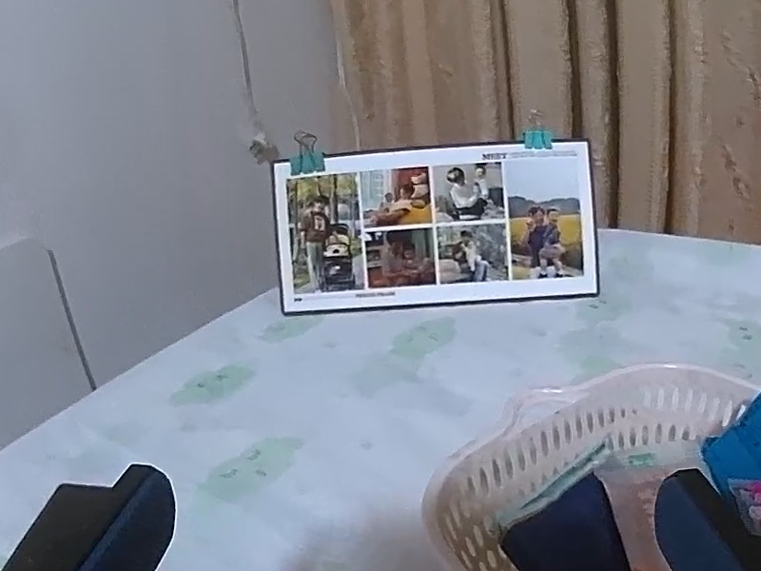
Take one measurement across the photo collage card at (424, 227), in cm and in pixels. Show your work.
Real size ≈ 29.5 cm
Edges: (276, 237), (594, 217)
Apparent size = √((594 - 276)² + (237 - 217)²) = 319 px
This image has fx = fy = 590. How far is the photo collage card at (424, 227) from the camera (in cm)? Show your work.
Depth = focal length × real size / apparent size = 590 × 29.5 / 319 = 54.6 cm
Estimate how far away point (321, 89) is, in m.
1.207
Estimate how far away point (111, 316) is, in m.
0.886
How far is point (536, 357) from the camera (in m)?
0.429
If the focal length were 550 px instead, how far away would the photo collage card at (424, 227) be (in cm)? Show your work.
Depth = focal length × real size / apparent size = 550 × 29.5 / 319 = 50.9 cm
